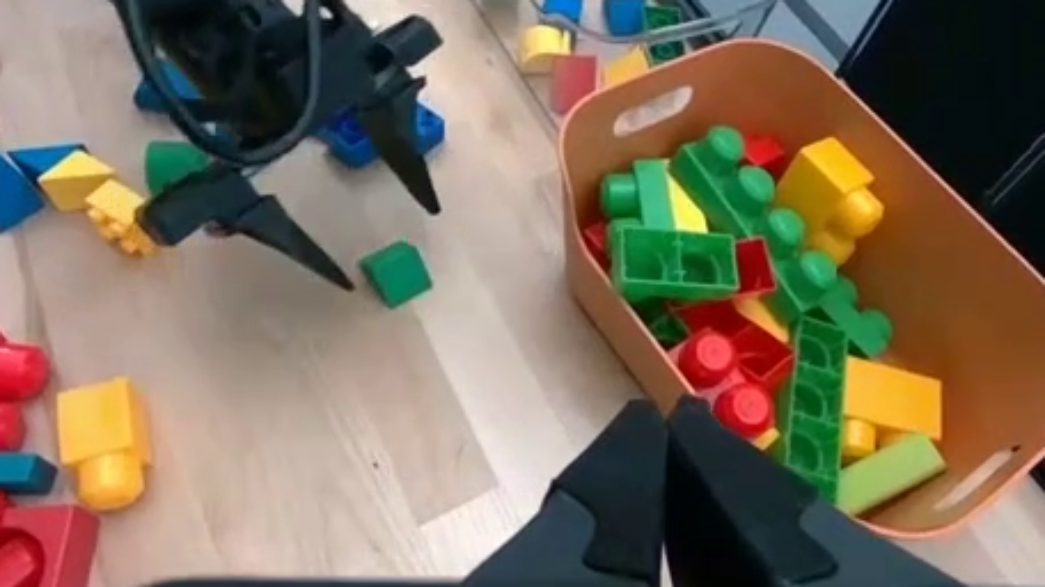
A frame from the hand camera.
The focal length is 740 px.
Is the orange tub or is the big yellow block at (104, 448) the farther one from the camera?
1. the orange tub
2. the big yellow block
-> 1.
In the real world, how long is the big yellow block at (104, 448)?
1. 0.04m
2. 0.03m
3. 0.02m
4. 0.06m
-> 4.
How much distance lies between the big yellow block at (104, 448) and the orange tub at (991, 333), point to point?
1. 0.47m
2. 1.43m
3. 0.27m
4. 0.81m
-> 1.
